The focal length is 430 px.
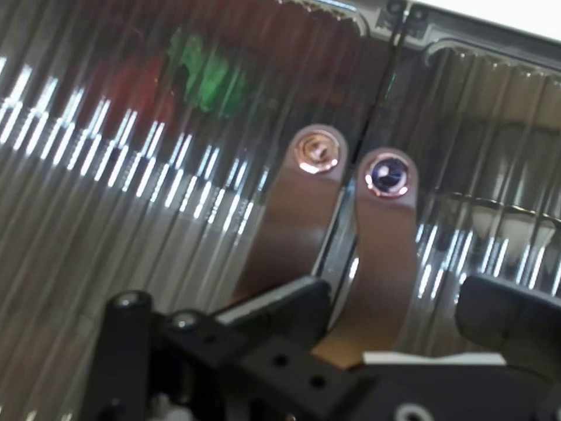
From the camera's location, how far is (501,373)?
93mm

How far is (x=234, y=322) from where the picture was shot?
0.11 metres

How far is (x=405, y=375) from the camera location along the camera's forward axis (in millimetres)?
86

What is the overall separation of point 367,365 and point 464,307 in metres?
0.07

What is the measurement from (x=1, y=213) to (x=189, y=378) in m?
0.27

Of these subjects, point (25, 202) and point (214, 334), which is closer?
point (214, 334)

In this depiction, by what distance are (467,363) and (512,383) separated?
1.1 cm

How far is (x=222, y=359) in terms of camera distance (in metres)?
0.09

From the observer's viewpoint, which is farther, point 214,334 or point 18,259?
point 18,259

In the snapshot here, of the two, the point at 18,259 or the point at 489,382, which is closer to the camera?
the point at 489,382

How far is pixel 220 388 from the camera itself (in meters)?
0.09

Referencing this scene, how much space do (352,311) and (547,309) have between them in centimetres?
6.3

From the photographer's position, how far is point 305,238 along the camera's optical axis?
0.15m

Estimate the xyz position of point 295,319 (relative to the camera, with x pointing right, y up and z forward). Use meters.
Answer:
(0.004, -0.028, 0.109)

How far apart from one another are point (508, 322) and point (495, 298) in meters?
0.03

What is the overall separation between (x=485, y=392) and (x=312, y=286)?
0.06m

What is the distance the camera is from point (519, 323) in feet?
0.33

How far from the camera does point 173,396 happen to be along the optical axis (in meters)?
0.09

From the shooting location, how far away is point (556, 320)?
3.95 inches

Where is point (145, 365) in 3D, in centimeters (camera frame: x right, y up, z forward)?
(-2.8, -3.2, 9.0)

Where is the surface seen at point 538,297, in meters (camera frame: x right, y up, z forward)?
(0.072, -0.024, 0.117)
